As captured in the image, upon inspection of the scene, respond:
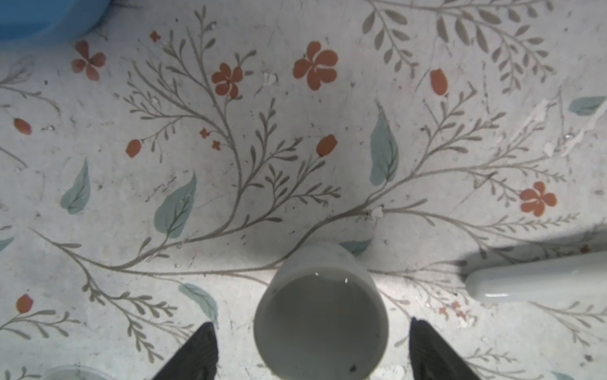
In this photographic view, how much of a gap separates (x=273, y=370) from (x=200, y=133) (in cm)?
8.9

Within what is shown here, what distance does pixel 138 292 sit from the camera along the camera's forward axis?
0.136 m

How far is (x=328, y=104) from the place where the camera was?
0.108 m

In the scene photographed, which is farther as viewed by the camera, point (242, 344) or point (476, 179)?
point (242, 344)

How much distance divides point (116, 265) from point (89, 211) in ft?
0.087

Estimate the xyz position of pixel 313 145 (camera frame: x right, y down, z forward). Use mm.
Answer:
(4, -17, 112)

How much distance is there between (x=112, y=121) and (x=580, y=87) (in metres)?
0.188

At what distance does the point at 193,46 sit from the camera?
107 millimetres

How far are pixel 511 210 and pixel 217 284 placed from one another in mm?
134

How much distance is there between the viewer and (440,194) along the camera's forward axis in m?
0.112

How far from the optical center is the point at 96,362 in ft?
0.486

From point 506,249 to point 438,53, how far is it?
8.3 cm

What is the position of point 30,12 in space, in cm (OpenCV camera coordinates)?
(-10.5, -6.4, 10.6)

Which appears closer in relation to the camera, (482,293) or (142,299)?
(482,293)

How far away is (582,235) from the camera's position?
111 mm

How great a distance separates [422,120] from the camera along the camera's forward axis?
106 mm

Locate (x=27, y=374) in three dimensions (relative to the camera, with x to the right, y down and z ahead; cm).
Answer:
(-14.8, 9.2, 15.4)

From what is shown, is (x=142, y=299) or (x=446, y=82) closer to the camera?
(x=446, y=82)

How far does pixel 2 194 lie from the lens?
130mm

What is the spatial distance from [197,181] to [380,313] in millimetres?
88

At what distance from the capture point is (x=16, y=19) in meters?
0.107
